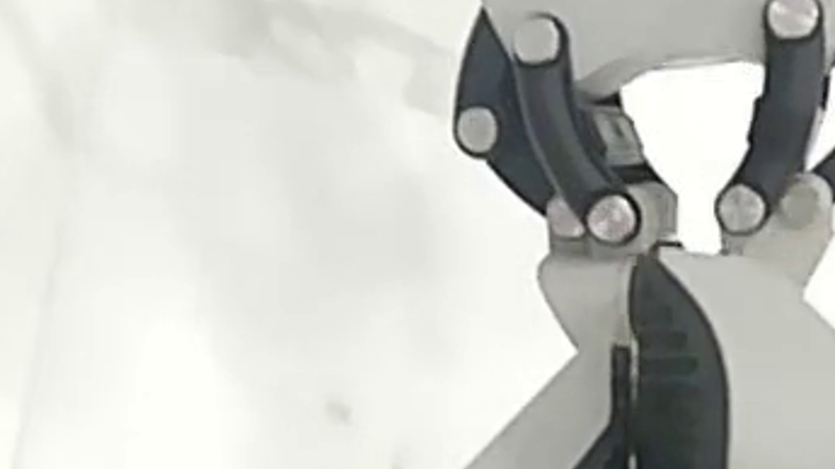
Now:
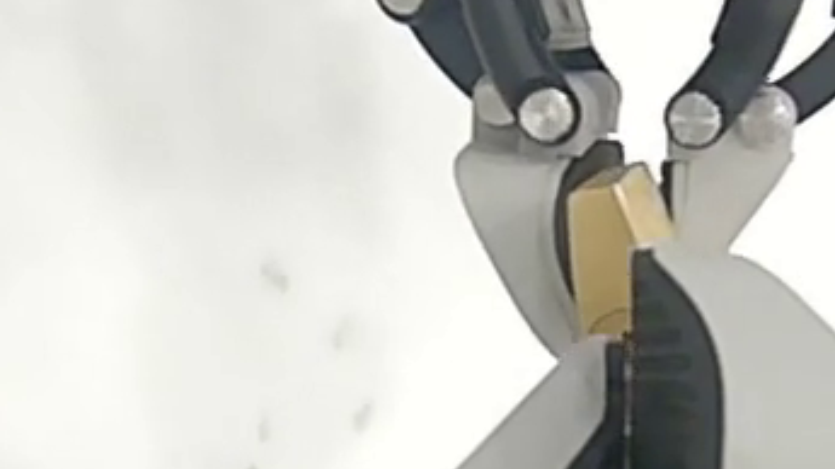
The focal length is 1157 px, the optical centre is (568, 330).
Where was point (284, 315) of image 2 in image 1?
[353, 448]
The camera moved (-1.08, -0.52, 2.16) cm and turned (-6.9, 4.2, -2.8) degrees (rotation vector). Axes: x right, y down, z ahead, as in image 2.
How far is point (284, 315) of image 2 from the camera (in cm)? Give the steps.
In image 1: (353, 448)
Lens distortion: small
Without the rotation = (353, 448) rotated by (6.9, -4.2, 2.8) degrees = (263, 296)
Disparity in x = 263 - 284 = -21 px
Pixels from centre = 263 - 568 = -305 px
Depth = (focal length × move right - pixels from centre × move ahead) / disparity = (1157 × (-1.08) - (-305) × 2.16) / (-21) = (-1249.56 - (-658.8)) / (-21) = -590.76 / (-21) = 28.1 cm
